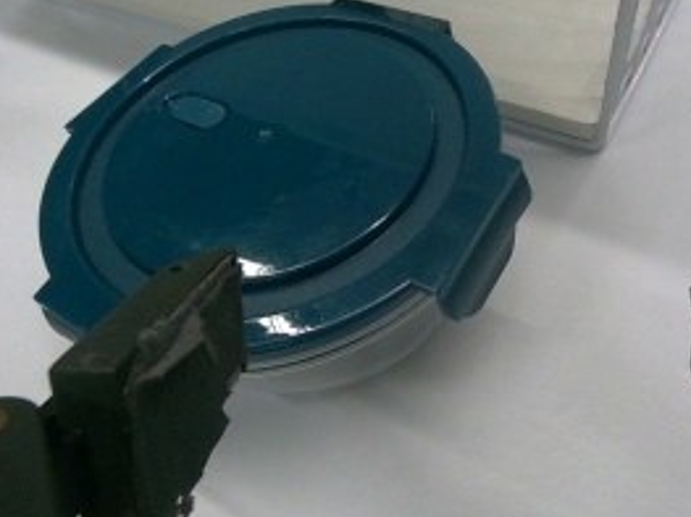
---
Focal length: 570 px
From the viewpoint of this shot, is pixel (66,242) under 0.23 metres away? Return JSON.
{"estimate": true}
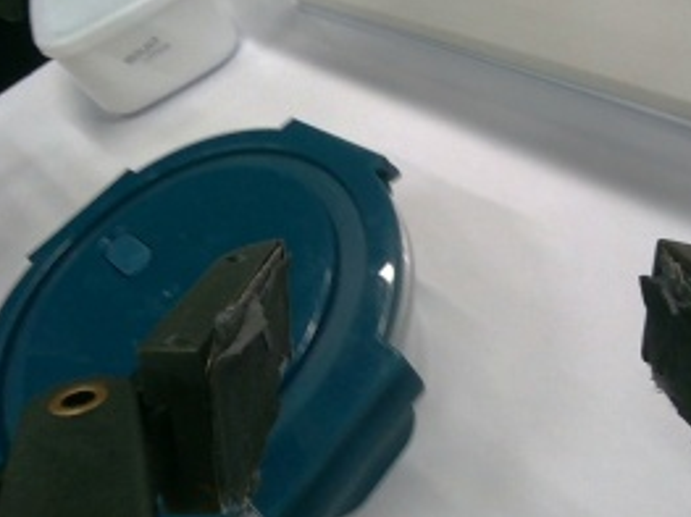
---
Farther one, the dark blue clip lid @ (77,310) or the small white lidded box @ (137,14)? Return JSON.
{"estimate": "small white lidded box"}
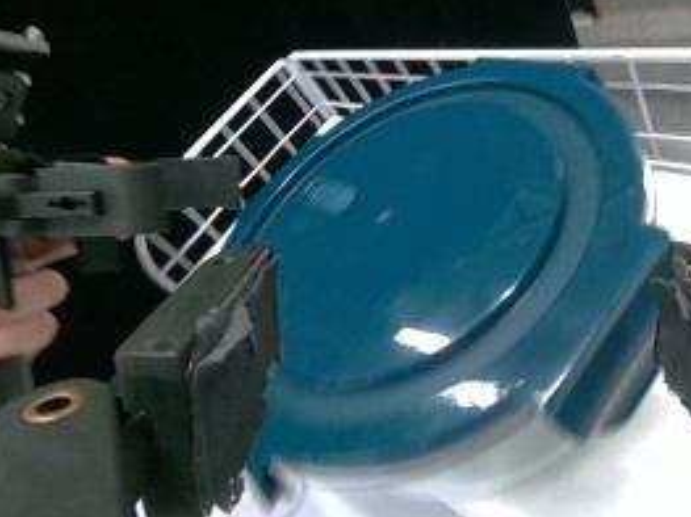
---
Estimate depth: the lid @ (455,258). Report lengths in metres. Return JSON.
{"estimate_m": 0.158}
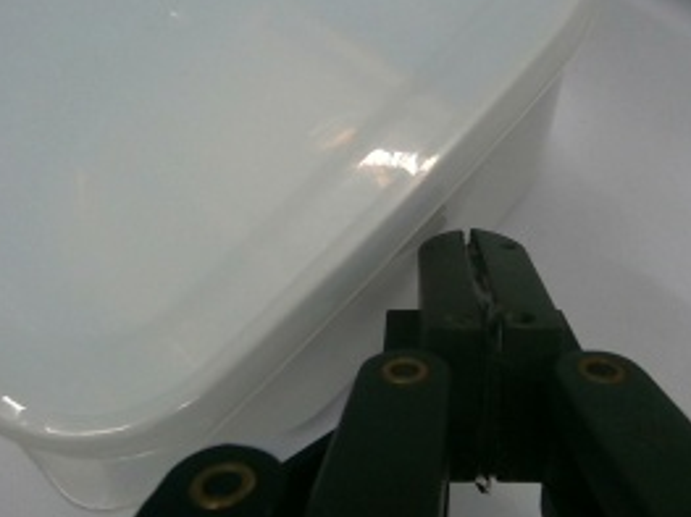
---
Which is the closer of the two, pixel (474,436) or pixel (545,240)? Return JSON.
{"estimate": "pixel (474,436)"}
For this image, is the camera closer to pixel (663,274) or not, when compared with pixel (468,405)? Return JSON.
{"estimate": false}
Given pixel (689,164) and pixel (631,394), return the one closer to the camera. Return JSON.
{"estimate": "pixel (631,394)"}
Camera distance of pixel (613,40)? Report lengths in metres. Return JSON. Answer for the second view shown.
{"estimate_m": 0.255}
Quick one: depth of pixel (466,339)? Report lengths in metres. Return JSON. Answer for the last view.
{"estimate_m": 0.074}
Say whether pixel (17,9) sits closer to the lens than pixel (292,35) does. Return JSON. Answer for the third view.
{"estimate": true}
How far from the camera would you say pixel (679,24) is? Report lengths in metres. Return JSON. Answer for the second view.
{"estimate_m": 0.244}
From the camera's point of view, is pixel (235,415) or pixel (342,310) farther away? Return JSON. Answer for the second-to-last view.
{"estimate": "pixel (342,310)"}
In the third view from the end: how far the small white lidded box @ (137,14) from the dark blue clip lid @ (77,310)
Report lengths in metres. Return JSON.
{"estimate_m": 0.223}
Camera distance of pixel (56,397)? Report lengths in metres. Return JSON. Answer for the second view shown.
{"estimate_m": 0.072}
